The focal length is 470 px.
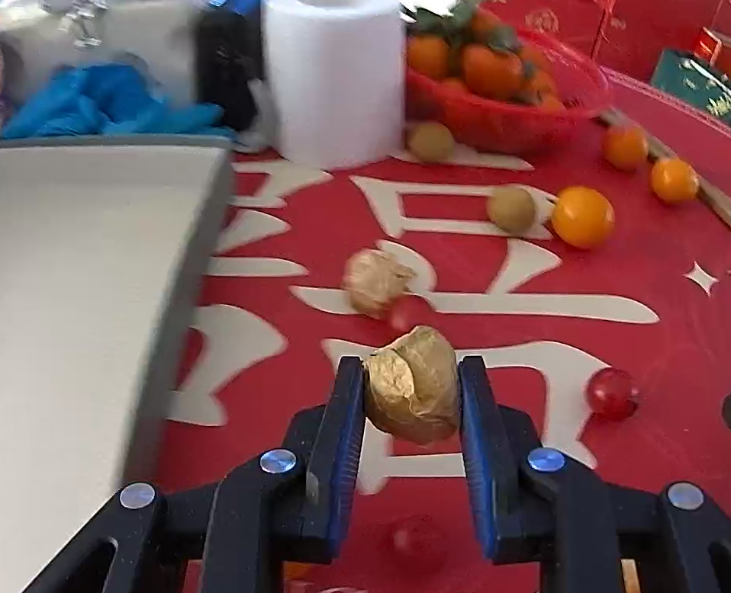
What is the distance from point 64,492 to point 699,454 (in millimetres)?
277

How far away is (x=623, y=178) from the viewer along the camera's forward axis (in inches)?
11.55

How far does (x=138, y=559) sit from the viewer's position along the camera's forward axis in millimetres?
57

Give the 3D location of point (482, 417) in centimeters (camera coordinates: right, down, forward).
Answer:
(2.4, 2.5, 9.2)

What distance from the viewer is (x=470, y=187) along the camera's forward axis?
27.6 centimetres

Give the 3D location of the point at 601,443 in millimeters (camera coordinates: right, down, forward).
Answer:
(99, 66, 177)

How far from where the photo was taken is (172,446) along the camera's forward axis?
0.565 feet

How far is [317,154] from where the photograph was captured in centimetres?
27.3

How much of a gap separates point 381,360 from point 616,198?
0.25 meters

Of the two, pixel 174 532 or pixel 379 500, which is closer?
pixel 174 532

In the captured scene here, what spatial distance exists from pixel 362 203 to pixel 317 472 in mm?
201

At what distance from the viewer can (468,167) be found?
288 mm

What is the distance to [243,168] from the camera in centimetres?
27.9

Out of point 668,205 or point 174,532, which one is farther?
point 668,205

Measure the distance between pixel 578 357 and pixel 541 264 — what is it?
0.06m

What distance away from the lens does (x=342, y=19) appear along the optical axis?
206 millimetres

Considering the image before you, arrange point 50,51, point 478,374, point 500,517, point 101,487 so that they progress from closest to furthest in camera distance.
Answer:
point 500,517, point 478,374, point 101,487, point 50,51

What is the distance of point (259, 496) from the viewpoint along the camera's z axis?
0.233ft

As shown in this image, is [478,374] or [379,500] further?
[379,500]

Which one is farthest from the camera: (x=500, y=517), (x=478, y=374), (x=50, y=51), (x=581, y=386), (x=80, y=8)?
(x=50, y=51)

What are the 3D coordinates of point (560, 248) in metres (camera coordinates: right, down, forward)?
(0.109, -0.026, 0.247)

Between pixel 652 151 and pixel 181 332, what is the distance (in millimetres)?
349

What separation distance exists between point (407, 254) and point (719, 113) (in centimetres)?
123.7
